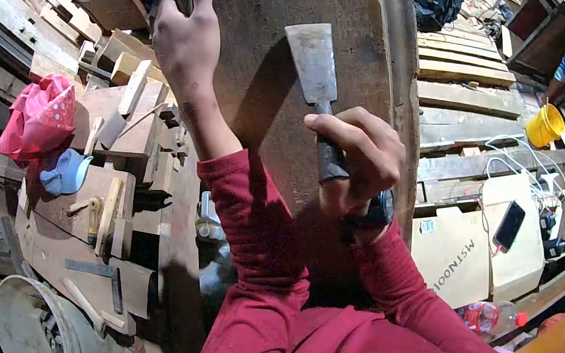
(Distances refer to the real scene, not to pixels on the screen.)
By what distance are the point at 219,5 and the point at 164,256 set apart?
0.74m

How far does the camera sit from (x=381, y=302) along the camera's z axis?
31.8 centimetres

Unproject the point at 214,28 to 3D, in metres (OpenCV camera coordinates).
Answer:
(-0.070, -0.141, 0.209)

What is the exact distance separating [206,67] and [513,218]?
0.87 m

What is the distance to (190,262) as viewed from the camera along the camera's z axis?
2.871ft

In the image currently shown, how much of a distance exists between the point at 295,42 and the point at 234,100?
92 mm

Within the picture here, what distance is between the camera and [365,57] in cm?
24.3

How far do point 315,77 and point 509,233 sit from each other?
767mm

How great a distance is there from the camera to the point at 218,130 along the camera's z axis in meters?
0.23

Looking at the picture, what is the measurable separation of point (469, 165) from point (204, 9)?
3.181ft

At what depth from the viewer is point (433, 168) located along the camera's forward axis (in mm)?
759

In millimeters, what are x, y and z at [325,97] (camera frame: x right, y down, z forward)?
(35, -66, 205)

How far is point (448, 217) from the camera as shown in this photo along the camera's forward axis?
54.1 cm

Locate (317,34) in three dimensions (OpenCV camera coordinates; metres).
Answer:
(0.031, -0.141, 0.221)

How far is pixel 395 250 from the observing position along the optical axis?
0.972 ft

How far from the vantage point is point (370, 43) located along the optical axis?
0.24 m

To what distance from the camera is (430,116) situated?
4.479ft
